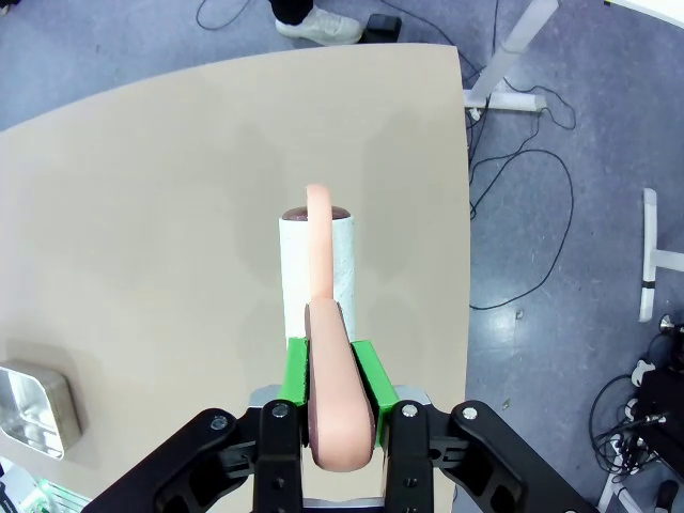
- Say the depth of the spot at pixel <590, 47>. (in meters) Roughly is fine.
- The depth is 1.09 meters.
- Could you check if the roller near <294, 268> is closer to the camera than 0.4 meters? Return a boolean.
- True
